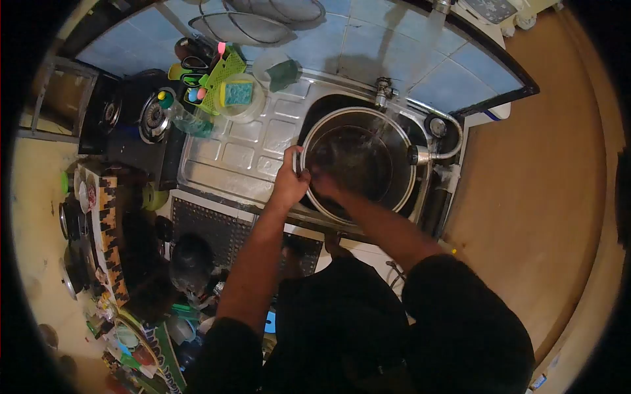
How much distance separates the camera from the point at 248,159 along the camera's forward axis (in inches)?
20.91

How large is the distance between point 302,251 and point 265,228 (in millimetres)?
948

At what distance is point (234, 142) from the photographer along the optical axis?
522 mm

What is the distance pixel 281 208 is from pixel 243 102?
330 millimetres

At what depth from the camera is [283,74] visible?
0.416 meters

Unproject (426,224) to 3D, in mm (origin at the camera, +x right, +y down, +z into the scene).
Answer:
(293, 74, 517)

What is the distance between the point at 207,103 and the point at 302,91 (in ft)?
0.868

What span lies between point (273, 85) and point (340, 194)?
1.037 ft

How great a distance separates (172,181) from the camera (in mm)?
491

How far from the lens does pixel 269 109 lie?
51.4 centimetres

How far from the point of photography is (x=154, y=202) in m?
1.085

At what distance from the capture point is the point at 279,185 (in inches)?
16.54

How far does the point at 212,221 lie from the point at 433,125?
1364mm

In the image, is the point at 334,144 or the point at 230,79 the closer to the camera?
the point at 230,79

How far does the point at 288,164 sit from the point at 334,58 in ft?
0.941

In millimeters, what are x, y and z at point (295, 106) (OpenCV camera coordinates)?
(-75, -257, 524)

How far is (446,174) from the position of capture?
460 mm

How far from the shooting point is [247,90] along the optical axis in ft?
1.537

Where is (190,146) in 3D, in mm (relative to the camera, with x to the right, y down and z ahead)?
(-396, -155, 506)
